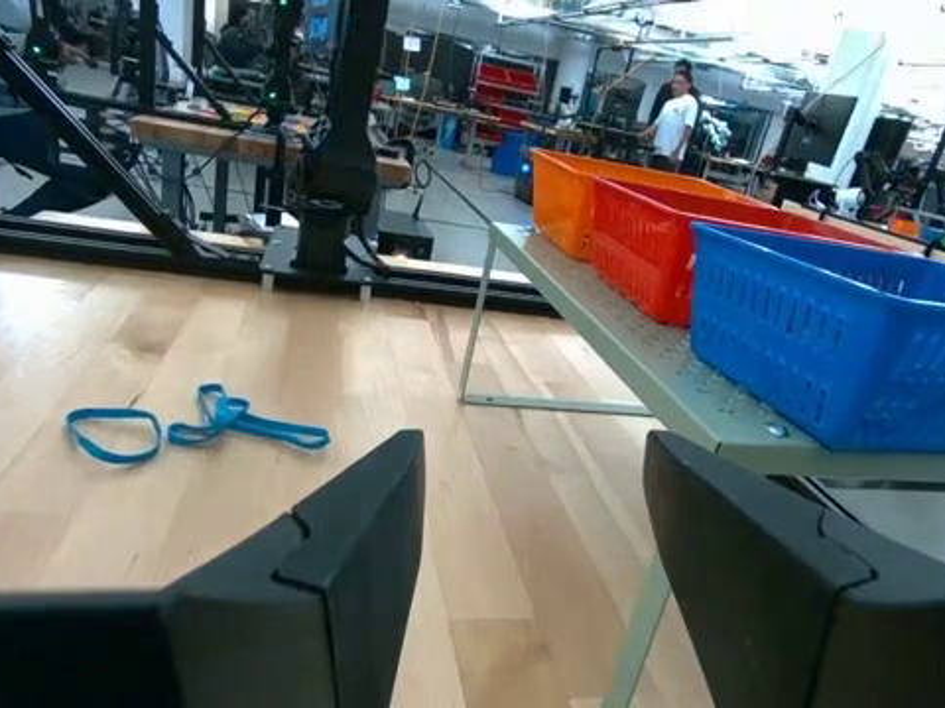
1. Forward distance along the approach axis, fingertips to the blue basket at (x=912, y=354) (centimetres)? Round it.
9 cm
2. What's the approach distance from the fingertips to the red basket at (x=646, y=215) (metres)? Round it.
0.24 m
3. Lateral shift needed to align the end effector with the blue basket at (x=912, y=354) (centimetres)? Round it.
right: 12 cm
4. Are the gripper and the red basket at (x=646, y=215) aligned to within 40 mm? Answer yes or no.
no
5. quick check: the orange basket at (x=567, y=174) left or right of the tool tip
right
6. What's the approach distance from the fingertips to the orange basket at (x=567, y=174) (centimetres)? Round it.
34 cm
